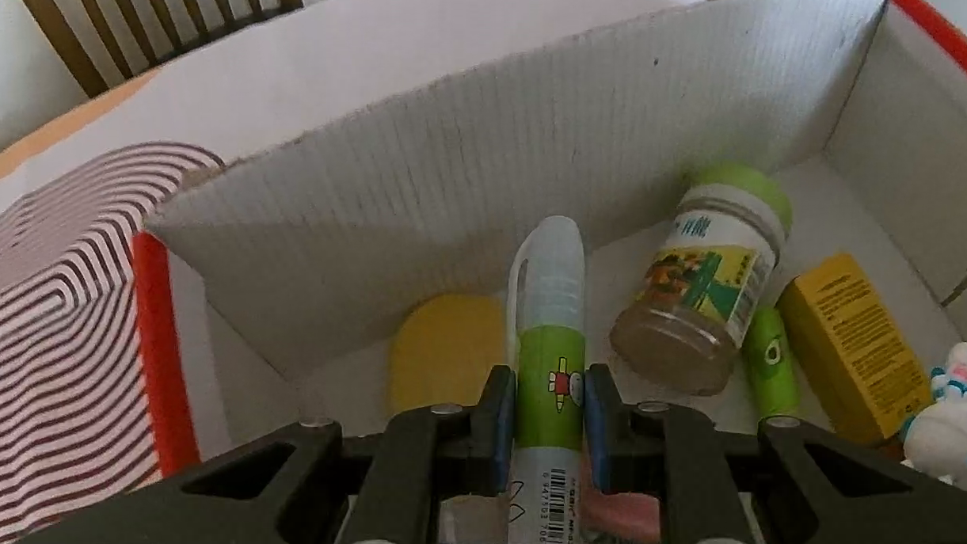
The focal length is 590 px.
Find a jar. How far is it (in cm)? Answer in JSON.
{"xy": [688, 320], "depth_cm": 18.7}
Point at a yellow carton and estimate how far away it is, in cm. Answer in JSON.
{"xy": [864, 374], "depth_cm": 18.7}
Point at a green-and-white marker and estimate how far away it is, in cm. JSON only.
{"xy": [547, 295], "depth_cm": 16.8}
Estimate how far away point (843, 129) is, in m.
0.26
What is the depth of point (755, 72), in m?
0.21
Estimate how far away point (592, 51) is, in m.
0.17
